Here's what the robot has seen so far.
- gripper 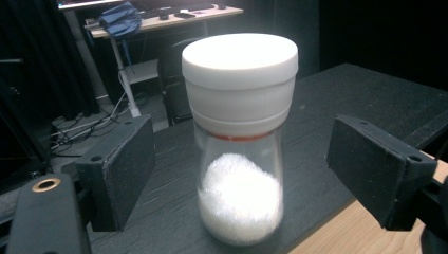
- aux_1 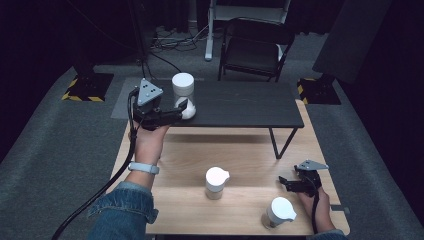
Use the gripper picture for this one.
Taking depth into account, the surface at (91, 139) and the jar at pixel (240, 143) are 76 in apart.
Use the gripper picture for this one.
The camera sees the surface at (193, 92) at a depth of 4 in.
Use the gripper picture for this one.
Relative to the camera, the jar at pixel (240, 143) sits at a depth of 4 in.
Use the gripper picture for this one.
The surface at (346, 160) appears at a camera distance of 4 in.
